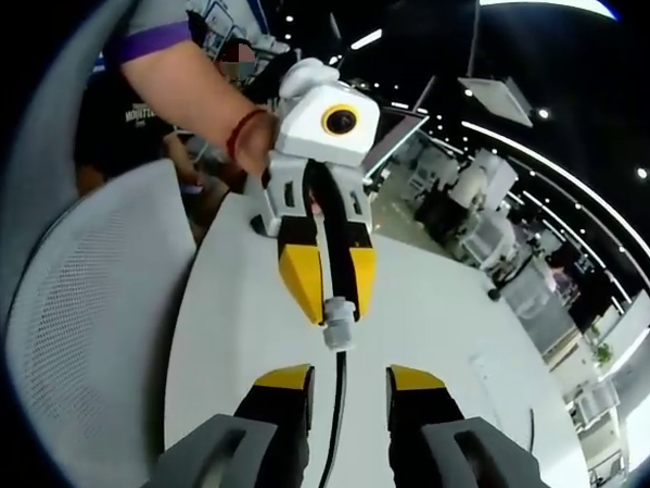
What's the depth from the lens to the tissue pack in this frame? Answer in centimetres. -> I can't spot any tissue pack.
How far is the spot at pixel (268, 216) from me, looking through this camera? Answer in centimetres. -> I'd estimate 15.0 centimetres.
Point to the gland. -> (338, 317)
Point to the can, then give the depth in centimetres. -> This photo doesn't show any can.
